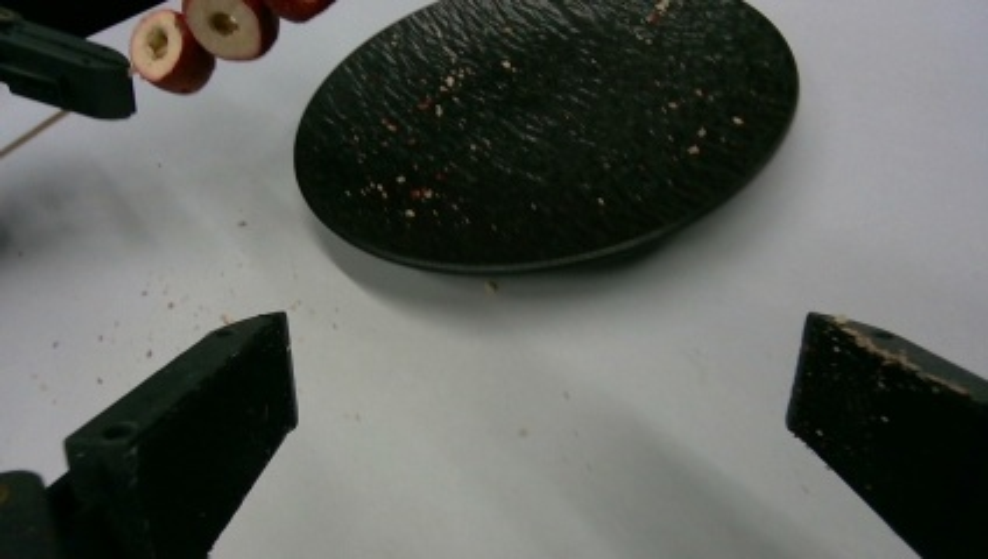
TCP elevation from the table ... 49 millimeters.
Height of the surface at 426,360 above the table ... 0 millimeters.
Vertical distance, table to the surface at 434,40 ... 17 millimeters.
